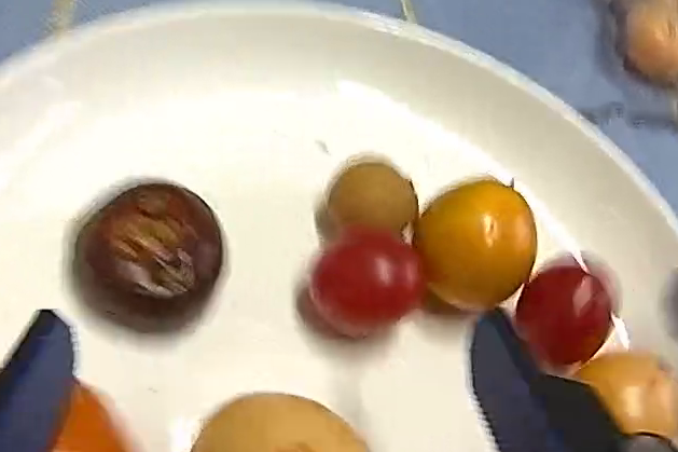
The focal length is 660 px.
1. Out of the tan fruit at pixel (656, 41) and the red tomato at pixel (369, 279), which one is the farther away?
the tan fruit
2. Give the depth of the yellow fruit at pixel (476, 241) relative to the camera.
0.177 metres
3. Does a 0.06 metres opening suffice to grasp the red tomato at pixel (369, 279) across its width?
yes
